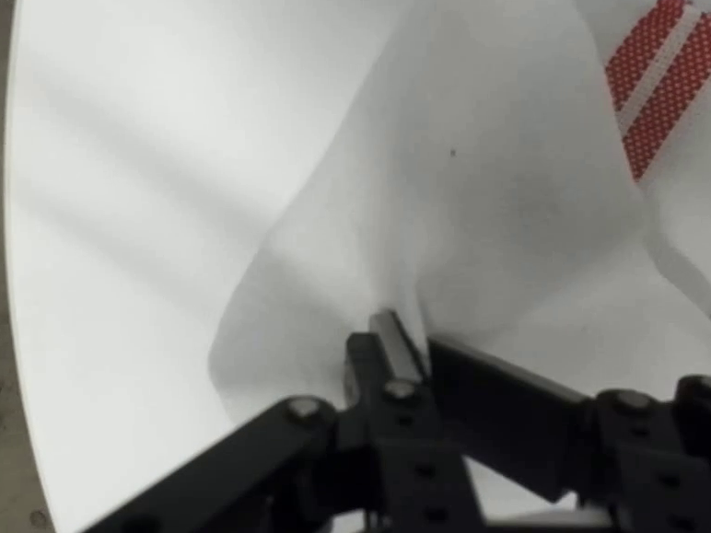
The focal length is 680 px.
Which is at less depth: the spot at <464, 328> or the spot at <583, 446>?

spot at <583, 446>

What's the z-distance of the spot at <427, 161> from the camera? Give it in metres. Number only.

0.179

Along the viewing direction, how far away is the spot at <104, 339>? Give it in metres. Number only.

0.227

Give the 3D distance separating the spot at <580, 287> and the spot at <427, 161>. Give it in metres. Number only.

0.051

